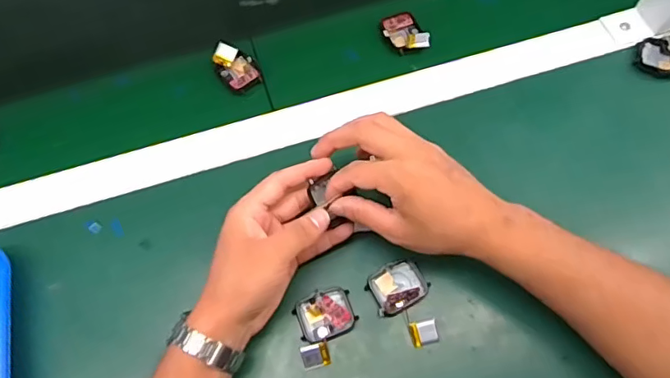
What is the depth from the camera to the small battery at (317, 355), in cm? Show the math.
Edges: (301, 358), (329, 352)
Real size parallel to the image plane ≈ 2.3 cm
Size in the image = √((329 − 301)² + (358 − 352)²) = 29 px
Focal length ≈ 510 px
Depth = focal length × real size / size in the image = 510 × 2.3 / 29 = 40.4 cm
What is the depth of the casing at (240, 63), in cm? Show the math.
Edges: (220, 40), (248, 89)
Real size parallel to the image plane ≈ 5.8 cm
Size in the image = √((248 − 220)² + (89 − 40)²) = 56 px
Depth = focal length × real size / size in the image = 510 × 5.8 / 56 = 52.8 cm
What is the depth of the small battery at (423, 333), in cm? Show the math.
Edges: (410, 336), (437, 330)
Real size parallel to the image plane ≈ 2.2 cm
Size in the image = √((437 − 410)² + (336 − 330)²) = 28 px
Depth = focal length × real size / size in the image = 510 × 2.2 / 28 = 40.1 cm
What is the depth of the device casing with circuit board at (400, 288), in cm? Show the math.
Edges: (378, 313), (429, 283)
Real size parallel to the image plane ≈ 4.9 cm
Size in the image = √((429 − 378)² + (313 − 283)²) = 59 px
Depth = focal length × real size / size in the image = 510 × 4.9 / 59 = 42.4 cm
